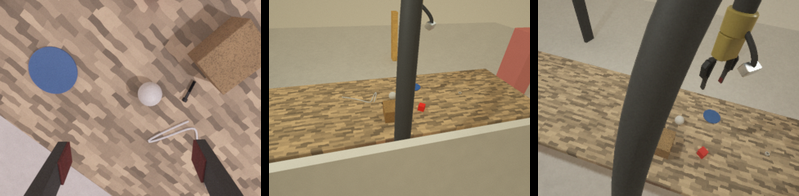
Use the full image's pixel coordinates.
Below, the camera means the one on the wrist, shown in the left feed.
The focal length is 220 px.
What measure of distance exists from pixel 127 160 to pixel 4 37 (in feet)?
1.081

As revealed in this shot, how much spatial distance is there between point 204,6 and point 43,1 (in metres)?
0.258

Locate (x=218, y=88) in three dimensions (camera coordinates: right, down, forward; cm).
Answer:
(13.7, -1.4, 33.6)

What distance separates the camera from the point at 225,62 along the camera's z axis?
12.59 inches

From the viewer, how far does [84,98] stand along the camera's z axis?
0.412 m

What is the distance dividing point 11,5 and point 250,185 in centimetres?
59.8

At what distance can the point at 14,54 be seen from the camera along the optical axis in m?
0.380

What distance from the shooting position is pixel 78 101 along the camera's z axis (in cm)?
41.4

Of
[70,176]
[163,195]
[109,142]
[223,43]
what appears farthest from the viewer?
[70,176]

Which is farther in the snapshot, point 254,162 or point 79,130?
point 254,162

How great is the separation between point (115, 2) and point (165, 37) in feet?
0.327

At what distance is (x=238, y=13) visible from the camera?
352mm

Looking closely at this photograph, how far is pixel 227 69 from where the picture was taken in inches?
12.74

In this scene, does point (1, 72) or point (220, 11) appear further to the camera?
point (1, 72)

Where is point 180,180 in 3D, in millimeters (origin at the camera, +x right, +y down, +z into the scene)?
(113, 186, 490)

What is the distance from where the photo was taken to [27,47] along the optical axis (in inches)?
14.76

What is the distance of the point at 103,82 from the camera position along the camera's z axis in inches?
15.72
